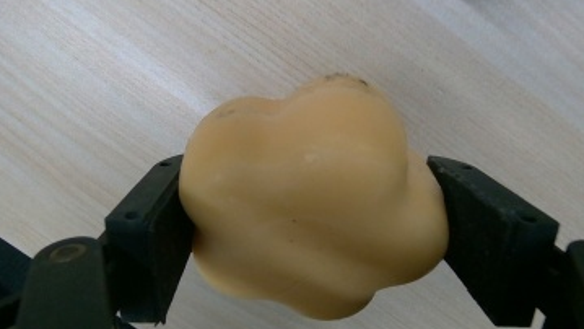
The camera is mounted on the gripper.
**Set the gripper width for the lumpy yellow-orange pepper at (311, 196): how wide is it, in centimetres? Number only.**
5.9

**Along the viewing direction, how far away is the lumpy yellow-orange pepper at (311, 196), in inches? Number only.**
2.7

